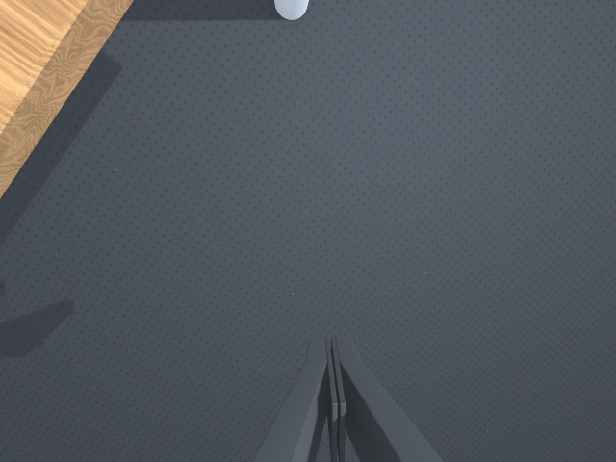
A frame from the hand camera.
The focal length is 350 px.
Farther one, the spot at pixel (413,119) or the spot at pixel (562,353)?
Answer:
The spot at pixel (562,353).
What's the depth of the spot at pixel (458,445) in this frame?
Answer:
About 1328 millimetres.
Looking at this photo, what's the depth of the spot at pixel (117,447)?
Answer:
About 1173 millimetres.
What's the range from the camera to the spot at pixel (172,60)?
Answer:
About 940 millimetres.
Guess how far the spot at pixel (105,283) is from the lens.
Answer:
About 1050 millimetres.
